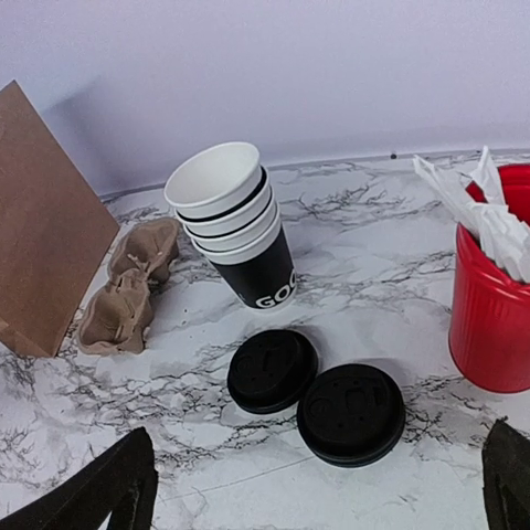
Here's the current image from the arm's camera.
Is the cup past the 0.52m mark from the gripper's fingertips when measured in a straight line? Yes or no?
no
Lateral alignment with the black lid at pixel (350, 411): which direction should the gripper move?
right
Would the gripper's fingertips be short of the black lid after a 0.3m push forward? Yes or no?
no
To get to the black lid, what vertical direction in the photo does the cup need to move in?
down
